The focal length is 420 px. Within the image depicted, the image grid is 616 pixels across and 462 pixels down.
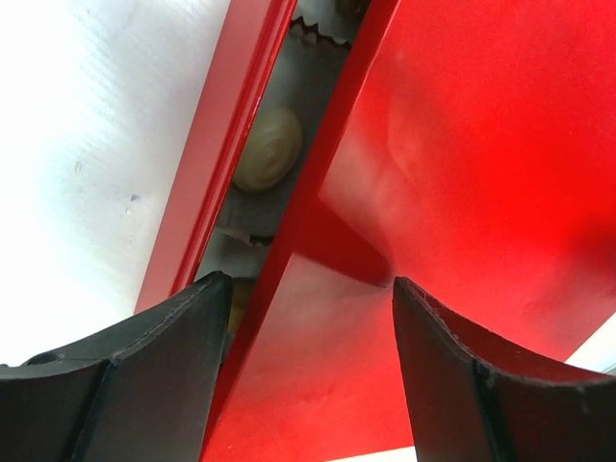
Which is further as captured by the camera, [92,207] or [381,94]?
[92,207]

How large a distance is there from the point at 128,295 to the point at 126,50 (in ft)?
0.366

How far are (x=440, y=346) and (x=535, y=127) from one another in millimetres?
87

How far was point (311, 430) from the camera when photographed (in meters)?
0.181

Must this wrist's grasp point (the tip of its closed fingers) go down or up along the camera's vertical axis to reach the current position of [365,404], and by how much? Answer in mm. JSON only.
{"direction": "down", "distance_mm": 60}

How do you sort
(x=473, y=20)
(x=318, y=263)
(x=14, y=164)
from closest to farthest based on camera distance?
(x=473, y=20)
(x=318, y=263)
(x=14, y=164)

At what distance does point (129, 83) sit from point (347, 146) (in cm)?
9.1

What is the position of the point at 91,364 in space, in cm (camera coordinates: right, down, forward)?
(-3.5, 2.1, 6.7)

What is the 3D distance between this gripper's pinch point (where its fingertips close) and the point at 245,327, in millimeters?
27

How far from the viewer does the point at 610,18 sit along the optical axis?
119mm

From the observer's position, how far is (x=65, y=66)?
146 mm

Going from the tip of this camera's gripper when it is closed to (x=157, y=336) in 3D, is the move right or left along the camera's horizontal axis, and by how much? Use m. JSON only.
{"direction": "left", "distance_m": 0.033}

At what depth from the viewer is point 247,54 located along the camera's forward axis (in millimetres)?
111

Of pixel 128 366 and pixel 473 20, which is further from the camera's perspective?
pixel 473 20

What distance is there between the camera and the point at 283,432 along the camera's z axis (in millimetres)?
175

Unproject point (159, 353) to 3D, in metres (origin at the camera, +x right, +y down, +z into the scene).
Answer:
(-0.031, 0.026, 0.089)

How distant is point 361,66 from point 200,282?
7.8 cm

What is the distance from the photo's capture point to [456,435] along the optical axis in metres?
0.074

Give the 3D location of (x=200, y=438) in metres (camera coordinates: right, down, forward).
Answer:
(-0.031, 0.059, 0.119)

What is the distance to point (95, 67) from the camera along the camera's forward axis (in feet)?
0.487

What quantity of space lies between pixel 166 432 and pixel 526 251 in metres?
0.146

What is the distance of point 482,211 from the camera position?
0.145m

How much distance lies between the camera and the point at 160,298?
0.486 feet

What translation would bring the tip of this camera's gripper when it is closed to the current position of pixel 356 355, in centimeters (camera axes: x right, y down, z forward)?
(1.9, 3.1, 1.6)

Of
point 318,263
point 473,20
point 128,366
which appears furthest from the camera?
point 318,263

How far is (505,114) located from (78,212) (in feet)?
0.540

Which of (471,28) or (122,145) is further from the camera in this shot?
(122,145)
